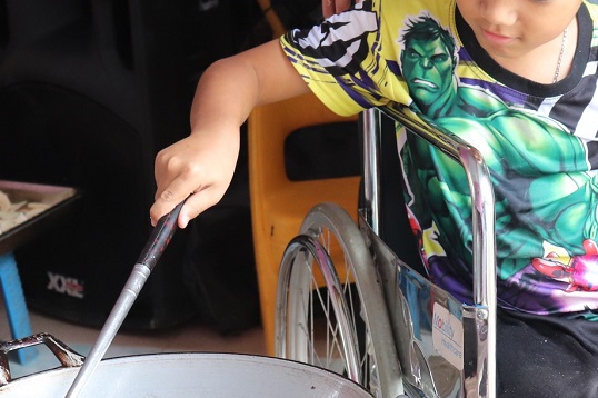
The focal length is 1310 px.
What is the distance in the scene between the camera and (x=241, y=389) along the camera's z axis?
4.11 feet

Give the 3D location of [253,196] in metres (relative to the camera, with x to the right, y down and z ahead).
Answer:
(-0.08, 0.00, 2.31)

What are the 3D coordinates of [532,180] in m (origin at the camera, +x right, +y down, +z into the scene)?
(0.26, -0.02, 1.45)

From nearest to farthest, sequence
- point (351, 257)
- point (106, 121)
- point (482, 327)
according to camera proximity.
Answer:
point (482, 327)
point (351, 257)
point (106, 121)

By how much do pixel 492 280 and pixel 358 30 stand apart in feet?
1.22

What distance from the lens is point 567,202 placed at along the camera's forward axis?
145 cm

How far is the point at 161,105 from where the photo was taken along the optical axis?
2.54m

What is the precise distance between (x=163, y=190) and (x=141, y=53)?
4.47 feet

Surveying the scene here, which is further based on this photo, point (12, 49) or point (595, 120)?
point (12, 49)

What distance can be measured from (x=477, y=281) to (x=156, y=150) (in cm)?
134

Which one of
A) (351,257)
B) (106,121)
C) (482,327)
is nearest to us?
(482,327)

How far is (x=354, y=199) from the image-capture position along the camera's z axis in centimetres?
232

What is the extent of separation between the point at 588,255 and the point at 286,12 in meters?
1.28

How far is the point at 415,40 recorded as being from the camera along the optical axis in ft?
4.85

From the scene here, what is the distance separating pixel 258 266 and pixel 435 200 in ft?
2.84

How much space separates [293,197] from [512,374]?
0.99 meters

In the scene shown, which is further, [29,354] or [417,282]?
[29,354]

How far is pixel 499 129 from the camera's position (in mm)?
1436

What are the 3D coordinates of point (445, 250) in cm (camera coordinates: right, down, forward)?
(17, 6, 151)

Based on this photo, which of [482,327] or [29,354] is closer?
[482,327]

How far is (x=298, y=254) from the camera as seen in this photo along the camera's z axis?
1.75m

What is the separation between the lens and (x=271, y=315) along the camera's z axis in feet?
7.59

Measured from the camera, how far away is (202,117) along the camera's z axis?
4.38 ft
